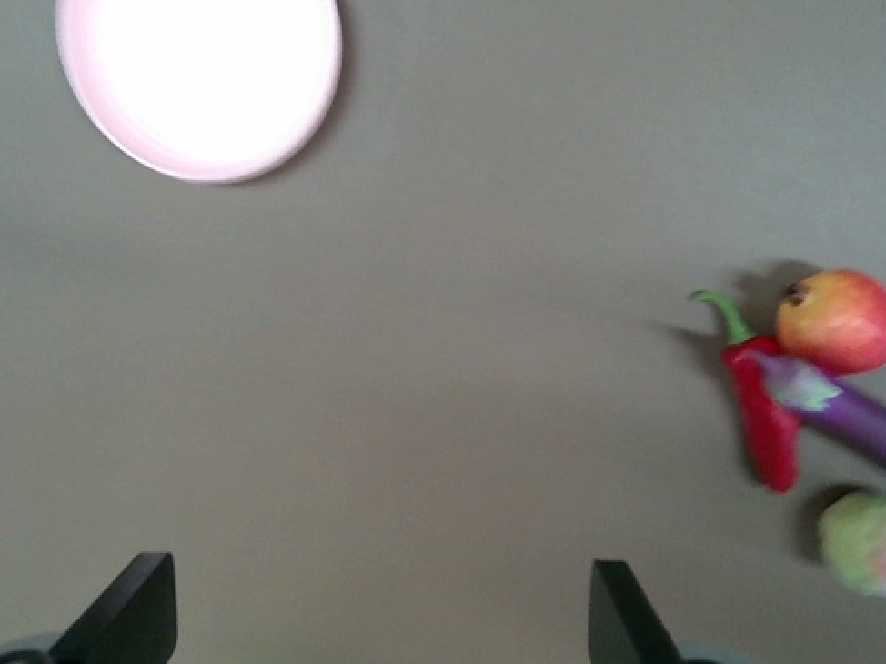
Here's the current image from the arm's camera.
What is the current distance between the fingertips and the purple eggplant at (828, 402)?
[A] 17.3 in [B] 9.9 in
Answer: [A]
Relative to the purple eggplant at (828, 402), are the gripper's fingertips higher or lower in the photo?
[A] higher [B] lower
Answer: [B]
